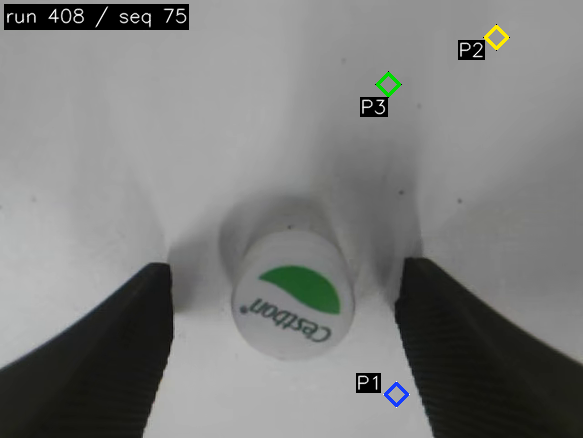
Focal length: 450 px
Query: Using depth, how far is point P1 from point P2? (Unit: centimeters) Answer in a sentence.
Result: Between point P1 and point P2, the distance is 9.4 cm.
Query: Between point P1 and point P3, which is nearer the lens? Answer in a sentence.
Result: The nearer to the camera, of point P3 and point P1, is point P3.
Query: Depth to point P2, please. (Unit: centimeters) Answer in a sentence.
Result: The depth at point P2 is 9.4 cm.
